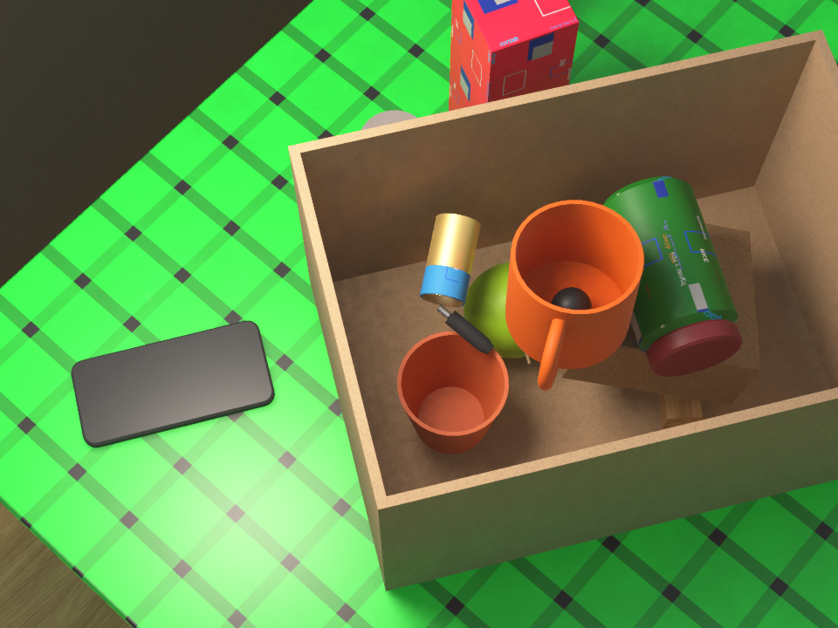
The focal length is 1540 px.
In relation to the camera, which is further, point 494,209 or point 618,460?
point 494,209

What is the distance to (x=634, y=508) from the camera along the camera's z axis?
109.5cm

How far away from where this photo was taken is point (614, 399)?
119.3cm

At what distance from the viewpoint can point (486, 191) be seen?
1.153 metres

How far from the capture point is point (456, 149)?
3.549 ft

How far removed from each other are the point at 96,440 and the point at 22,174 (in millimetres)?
603

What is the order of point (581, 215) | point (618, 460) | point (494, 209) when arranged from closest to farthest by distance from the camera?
point (618, 460)
point (581, 215)
point (494, 209)

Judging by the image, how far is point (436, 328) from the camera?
1217 millimetres

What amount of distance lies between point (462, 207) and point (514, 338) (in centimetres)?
15.1

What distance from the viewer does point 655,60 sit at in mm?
1317

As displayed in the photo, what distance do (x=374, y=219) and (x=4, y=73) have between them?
1.884ft

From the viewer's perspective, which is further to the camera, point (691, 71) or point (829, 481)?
point (829, 481)

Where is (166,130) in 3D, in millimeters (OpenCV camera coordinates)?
(-310, -225, 1884)

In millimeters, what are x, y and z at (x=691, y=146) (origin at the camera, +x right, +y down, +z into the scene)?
(208, -128, 1169)

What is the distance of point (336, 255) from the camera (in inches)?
46.81

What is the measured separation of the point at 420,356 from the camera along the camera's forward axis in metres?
1.136

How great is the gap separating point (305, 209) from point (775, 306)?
420mm

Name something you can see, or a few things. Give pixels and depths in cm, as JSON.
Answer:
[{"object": "jar", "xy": [676, 280], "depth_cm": 104.7}, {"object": "cup", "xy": [451, 391], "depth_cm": 119.2}]
